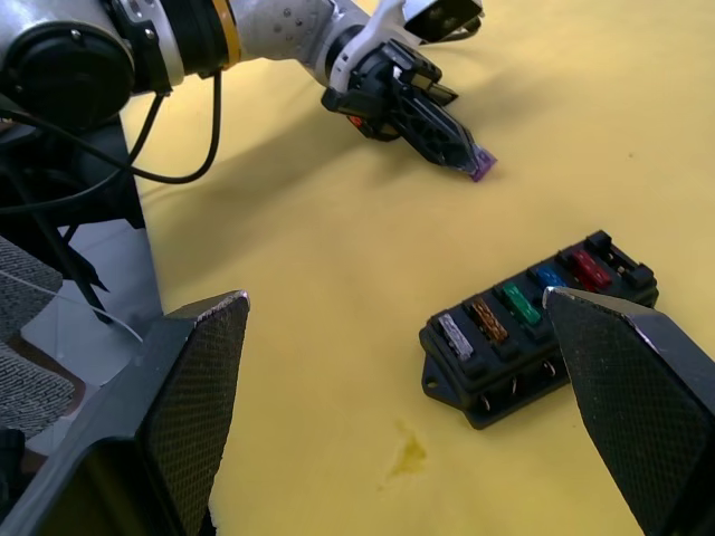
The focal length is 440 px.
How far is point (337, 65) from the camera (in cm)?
29.4
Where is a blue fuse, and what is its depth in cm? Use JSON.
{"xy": [547, 276], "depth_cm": 18.2}
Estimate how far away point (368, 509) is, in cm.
17.0
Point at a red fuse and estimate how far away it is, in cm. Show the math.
Position in the image: (592, 274)
Edges: (573, 257), (604, 288)
Apparent span = sqrt((604 - 573)^2 + (288 - 257)^2) = 44 px
Real span: about 1.7 cm
Distance from the camera = focal length * real span / apparent span = 440 * 1.7 / 44 = 17.0 cm
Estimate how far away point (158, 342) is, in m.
0.069
